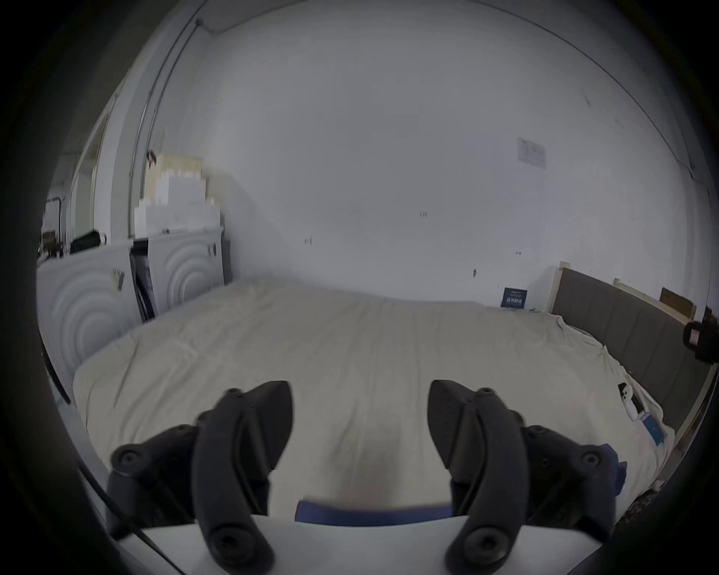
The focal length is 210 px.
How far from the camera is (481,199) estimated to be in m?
0.987

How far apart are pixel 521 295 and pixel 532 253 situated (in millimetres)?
274

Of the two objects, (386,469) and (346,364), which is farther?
(346,364)

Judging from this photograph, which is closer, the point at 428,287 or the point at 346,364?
the point at 346,364

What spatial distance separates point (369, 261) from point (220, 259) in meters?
0.977

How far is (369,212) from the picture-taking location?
112.1cm

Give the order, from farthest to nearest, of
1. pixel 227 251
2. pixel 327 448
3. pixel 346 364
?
pixel 227 251 > pixel 346 364 > pixel 327 448

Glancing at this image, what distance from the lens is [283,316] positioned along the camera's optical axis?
80.4cm

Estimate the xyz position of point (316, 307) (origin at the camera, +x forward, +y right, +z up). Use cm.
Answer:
(92.4, -19.1, -8.6)

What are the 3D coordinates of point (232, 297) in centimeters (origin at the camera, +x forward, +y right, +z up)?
(92.1, -62.6, -4.7)

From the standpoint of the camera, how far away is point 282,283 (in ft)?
3.913

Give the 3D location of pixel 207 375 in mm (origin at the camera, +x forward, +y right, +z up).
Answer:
(427, -396, -226)

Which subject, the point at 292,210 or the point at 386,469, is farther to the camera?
the point at 292,210

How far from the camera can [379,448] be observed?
1.045 feet

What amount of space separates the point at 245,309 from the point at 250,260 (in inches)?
25.36

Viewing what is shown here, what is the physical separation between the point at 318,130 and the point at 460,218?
97.2 centimetres

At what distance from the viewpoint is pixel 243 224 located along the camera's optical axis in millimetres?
1269

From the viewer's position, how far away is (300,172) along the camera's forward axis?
111.2 cm

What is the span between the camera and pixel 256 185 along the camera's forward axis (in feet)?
3.867

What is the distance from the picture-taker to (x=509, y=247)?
1025mm

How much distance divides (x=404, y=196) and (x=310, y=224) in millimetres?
561

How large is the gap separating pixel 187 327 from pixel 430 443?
33.21 inches

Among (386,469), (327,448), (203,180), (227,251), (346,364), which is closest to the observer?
(386,469)
